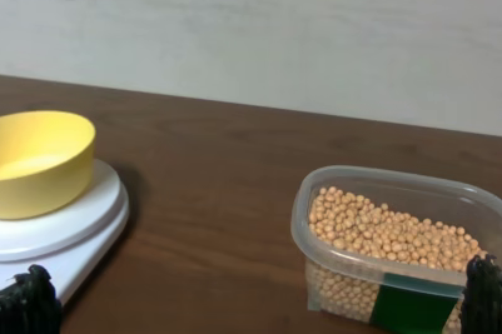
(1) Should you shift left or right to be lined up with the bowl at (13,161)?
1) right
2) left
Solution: 2) left
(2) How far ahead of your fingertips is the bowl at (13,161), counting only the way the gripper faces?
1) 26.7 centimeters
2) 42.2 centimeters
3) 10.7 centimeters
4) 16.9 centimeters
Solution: 1) 26.7 centimeters
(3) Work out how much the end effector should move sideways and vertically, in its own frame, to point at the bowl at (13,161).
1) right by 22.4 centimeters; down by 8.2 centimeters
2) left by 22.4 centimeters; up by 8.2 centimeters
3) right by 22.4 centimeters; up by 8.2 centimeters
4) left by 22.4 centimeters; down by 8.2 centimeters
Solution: 4) left by 22.4 centimeters; down by 8.2 centimeters
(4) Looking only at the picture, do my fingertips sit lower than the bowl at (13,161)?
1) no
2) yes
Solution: 2) yes
